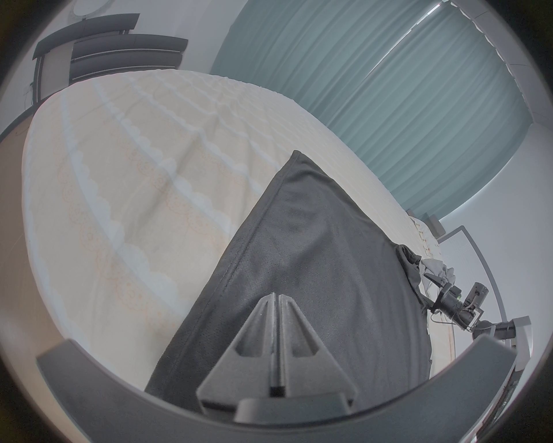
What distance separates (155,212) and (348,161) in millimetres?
765

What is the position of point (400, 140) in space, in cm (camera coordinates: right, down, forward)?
(116.8, -75.9, 103.4)

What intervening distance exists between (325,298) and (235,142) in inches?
9.61

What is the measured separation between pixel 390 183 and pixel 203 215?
1756 mm

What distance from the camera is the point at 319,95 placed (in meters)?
1.136

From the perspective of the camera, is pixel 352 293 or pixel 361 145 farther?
pixel 361 145

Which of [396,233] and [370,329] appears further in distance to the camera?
[396,233]

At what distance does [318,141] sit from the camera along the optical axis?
520 mm

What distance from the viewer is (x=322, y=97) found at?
1.138 m

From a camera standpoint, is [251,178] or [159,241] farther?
[251,178]

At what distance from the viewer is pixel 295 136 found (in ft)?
1.289

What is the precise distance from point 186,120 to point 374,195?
695mm

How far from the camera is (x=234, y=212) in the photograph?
0.487 feet

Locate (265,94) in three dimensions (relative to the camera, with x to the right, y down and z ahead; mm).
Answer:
(-52, -615, 591)

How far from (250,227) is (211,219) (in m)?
0.038

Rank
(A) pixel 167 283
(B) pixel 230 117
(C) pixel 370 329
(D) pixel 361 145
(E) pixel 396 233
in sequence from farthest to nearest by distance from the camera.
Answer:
(D) pixel 361 145 → (E) pixel 396 233 → (B) pixel 230 117 → (C) pixel 370 329 → (A) pixel 167 283

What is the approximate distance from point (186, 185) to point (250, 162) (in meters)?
0.101

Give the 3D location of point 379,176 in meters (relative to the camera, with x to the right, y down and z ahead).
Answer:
(1.062, -0.462, 1.312)

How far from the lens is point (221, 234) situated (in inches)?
5.09

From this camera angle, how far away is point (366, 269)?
0.210m

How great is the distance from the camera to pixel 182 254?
0.338 ft

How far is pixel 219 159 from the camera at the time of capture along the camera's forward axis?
6.98 inches

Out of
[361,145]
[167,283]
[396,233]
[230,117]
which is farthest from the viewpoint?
[361,145]
